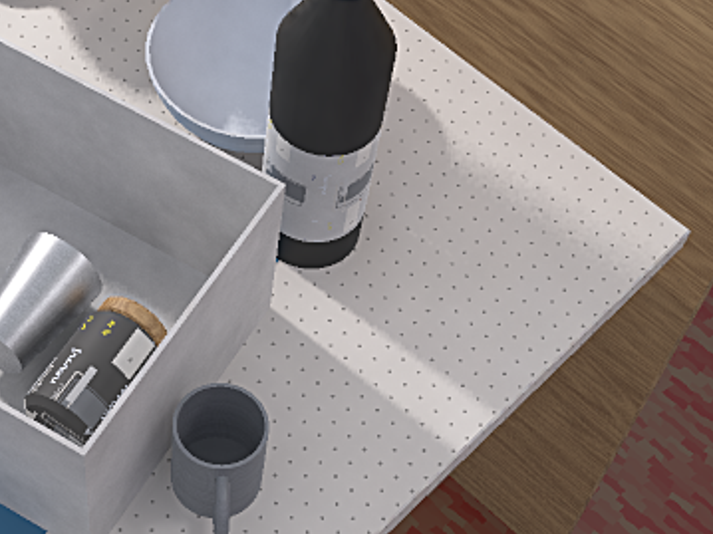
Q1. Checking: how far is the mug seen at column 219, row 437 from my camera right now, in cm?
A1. 121.4

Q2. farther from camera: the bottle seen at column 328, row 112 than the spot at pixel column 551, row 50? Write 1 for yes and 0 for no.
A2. 0

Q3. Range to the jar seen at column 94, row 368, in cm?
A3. 116.2

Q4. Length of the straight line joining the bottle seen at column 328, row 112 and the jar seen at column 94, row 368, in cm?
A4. 25.6

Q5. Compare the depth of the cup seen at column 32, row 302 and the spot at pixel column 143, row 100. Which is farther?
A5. spot at pixel column 143, row 100

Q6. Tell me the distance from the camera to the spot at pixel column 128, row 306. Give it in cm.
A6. 119.7

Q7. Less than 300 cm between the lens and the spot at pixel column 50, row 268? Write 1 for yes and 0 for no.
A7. 1

